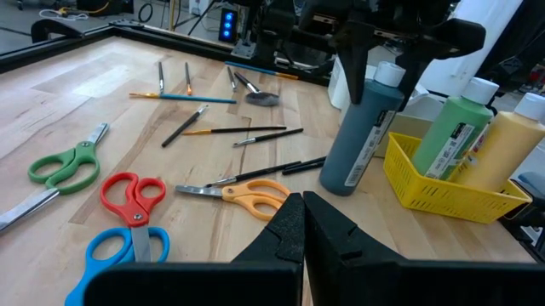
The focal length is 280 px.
If the yellow bottle located at (513, 135) is tapped gently on its right side as the camera sees it, so it shifts a bit, are the scissors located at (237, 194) and the yellow bottle located at (513, 135) further apart or closer together afterwards? Closer together
If the arm picks up the scissors and sets it down on the grey paint bottle located at (370, 115), is its sideways motion in the image leftward? No
Quick one: tapping the grey paint bottle located at (370, 115) to move it nearer the yellow bottle located at (513, 135). right or left side, as seen in the image? Left
